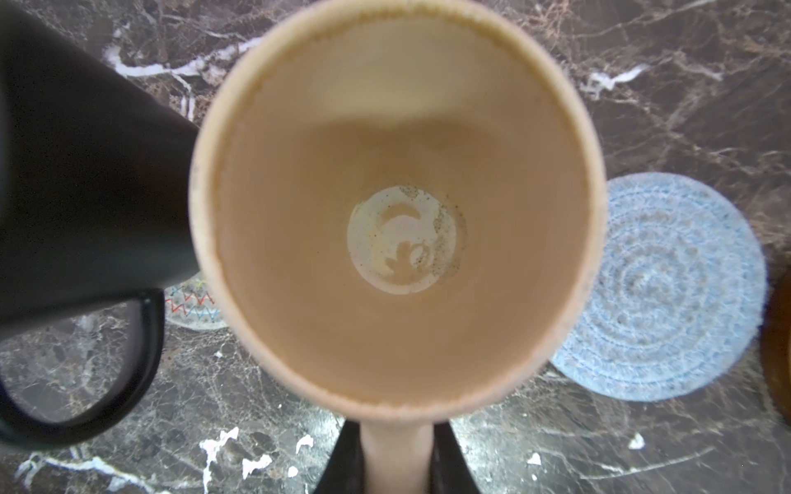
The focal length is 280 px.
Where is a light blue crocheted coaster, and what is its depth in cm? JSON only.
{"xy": [668, 323], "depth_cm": 13.6}
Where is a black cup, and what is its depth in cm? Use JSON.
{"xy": [97, 148], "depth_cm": 7.0}
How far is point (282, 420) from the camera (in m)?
0.163
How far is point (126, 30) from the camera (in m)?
0.167
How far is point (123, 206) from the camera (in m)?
0.077
